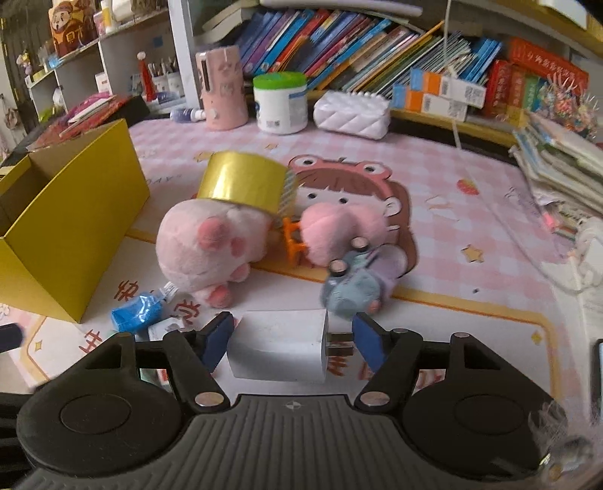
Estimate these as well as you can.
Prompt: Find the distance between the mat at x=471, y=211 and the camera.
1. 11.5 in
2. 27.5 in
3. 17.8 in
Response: 1

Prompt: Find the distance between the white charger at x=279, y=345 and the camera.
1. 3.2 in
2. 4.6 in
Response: 2

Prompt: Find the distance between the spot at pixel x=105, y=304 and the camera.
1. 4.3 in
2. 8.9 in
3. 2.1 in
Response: 2

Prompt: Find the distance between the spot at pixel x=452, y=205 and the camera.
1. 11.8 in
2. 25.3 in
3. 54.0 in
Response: 1

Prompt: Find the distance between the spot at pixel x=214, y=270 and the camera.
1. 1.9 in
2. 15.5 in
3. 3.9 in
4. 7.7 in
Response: 4

